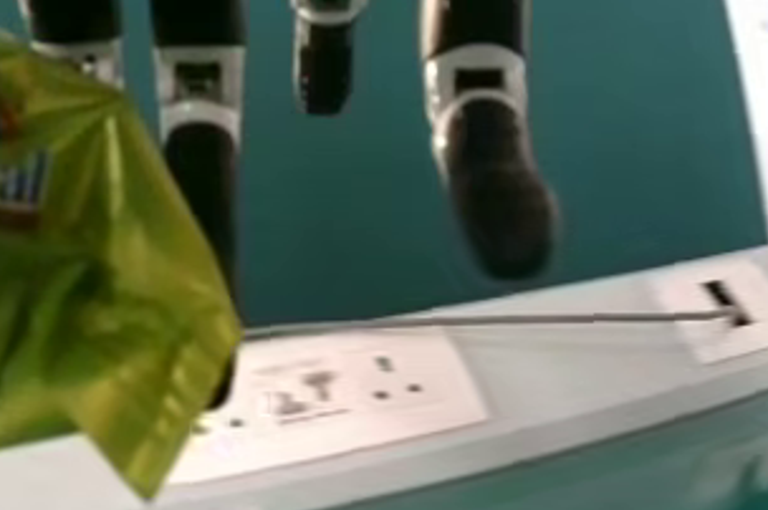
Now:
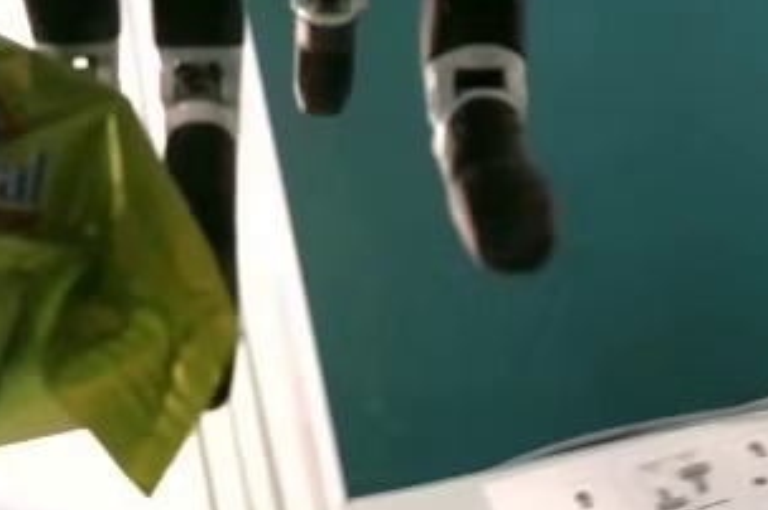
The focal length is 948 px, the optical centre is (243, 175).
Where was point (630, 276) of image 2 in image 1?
[284, 184]
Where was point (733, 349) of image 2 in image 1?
[378, 265]
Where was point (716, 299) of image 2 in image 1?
[366, 215]
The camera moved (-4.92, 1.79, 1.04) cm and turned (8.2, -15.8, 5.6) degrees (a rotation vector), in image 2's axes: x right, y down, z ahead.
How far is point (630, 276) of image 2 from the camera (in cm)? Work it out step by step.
In image 1: (284, 184)
Lens distortion: too large to triangulate
Depth ~ 60.4 cm
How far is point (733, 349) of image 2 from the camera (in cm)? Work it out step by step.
In image 1: (378, 265)
Lens distortion: too large to triangulate
Depth ~ 58.4 cm
